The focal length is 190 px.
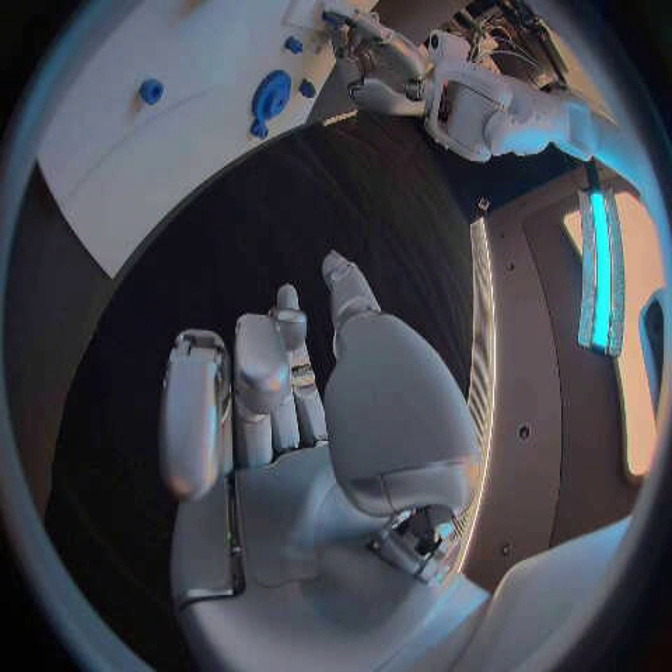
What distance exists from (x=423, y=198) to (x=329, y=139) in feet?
3.061

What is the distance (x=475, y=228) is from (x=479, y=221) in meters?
0.201

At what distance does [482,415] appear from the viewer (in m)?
1.207

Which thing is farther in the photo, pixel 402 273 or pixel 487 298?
pixel 487 298

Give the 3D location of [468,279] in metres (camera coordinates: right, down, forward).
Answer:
(1.406, -0.473, 1.600)

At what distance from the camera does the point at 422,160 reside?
155.5cm

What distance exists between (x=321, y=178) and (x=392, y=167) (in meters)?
0.771

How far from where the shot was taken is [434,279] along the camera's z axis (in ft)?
3.822

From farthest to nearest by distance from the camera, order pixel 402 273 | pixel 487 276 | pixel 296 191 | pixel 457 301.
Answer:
1. pixel 487 276
2. pixel 457 301
3. pixel 402 273
4. pixel 296 191

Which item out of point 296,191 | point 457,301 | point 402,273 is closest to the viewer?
point 296,191

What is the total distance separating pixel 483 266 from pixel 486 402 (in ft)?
4.461

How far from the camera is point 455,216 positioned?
1763 mm

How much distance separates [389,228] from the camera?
3.162 feet

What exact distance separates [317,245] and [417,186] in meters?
1.252

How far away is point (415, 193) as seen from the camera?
1.253 meters

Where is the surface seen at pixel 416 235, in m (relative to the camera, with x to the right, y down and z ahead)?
(0.572, -0.544, 1.122)

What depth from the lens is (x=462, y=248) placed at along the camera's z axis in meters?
1.666

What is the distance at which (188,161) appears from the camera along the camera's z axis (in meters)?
0.134

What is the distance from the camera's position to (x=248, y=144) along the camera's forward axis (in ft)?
0.677

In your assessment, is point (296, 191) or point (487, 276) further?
point (487, 276)

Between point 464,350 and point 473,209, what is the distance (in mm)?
2182

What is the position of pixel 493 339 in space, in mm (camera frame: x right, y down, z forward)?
(1608, 22, 1458)

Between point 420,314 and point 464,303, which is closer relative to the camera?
point 420,314
